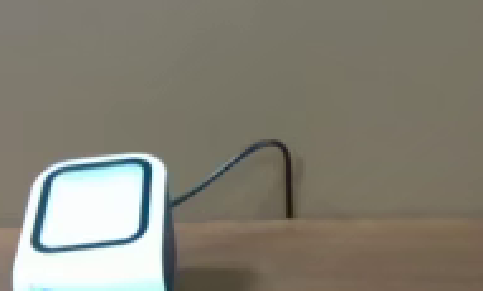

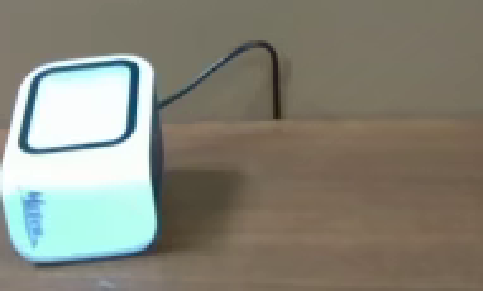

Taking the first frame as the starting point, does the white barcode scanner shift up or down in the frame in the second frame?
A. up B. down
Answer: A
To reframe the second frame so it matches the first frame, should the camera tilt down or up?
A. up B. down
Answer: A
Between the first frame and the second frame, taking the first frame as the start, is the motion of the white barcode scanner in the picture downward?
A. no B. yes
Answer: A
